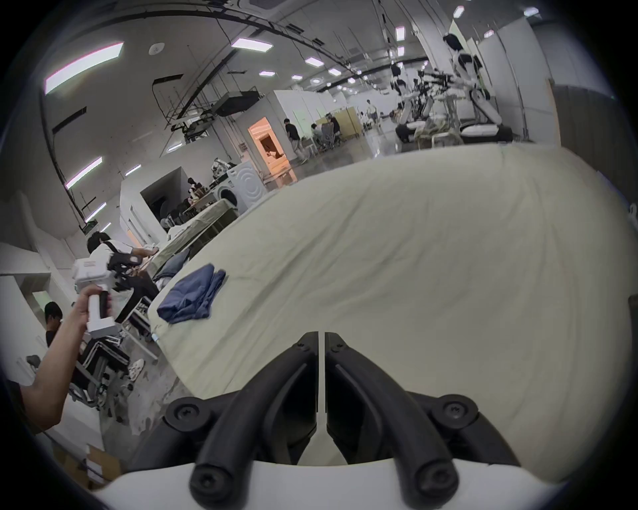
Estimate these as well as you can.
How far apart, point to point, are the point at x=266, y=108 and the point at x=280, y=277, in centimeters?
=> around 816.9 cm
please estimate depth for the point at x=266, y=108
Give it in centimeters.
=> around 578.5 cm
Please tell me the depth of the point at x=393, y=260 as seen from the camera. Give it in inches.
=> around 11.9 in
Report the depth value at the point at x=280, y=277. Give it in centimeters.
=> around 40.0 cm
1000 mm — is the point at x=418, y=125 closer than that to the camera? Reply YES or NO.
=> NO
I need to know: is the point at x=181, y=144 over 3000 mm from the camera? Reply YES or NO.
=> YES
